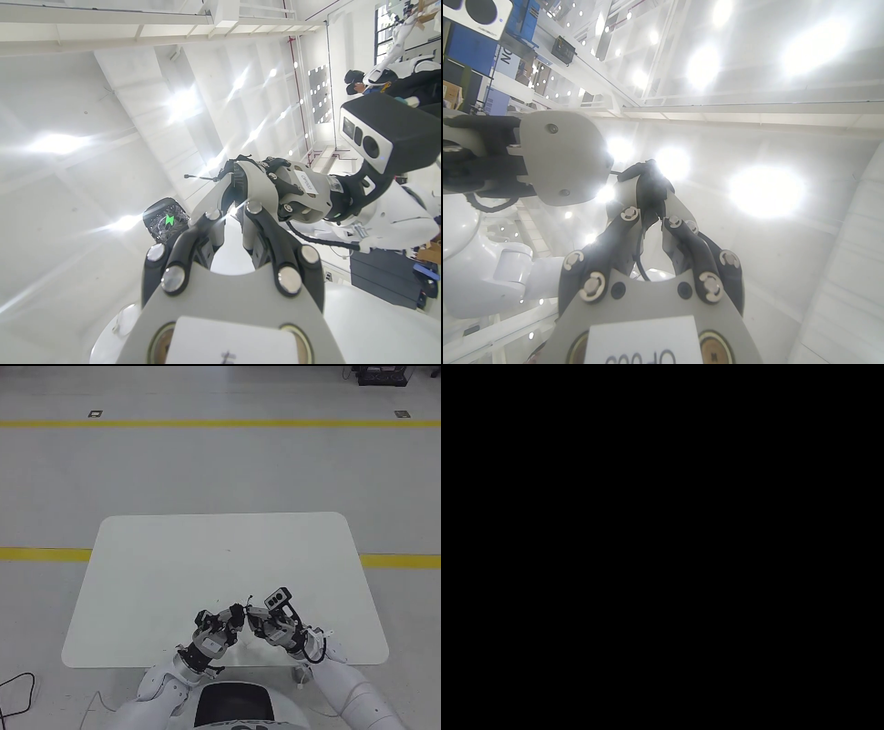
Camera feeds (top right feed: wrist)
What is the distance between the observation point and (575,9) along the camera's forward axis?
14.833 ft

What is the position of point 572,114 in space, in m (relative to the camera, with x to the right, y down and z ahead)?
(-0.045, -0.036, 0.085)

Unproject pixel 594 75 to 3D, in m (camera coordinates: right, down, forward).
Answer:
(-1.977, -3.431, 5.011)

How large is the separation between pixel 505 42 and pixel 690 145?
5.422m

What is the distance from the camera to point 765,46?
3.549m

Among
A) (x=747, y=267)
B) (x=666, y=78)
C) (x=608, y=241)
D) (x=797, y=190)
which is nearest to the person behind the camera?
(x=608, y=241)

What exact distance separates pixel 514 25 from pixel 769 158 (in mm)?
6986

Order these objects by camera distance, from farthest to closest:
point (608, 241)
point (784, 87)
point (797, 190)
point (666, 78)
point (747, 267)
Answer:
point (666, 78) > point (747, 267) > point (797, 190) > point (784, 87) > point (608, 241)

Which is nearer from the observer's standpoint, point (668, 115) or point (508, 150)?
point (508, 150)

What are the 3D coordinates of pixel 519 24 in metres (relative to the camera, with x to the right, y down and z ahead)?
(-3.169, -3.663, 3.592)

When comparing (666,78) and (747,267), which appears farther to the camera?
(666,78)

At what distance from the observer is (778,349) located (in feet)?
13.665

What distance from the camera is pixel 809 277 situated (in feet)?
12.796

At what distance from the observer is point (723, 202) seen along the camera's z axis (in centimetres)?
462.2

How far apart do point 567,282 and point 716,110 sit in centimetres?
468.6

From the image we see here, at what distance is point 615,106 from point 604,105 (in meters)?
0.480

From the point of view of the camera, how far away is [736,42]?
3850 mm

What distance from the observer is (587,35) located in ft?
16.405

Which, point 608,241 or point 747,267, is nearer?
point 608,241

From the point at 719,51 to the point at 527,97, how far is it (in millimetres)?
5643

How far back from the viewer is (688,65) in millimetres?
4494

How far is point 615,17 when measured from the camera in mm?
5169

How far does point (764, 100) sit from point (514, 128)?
188.41 inches
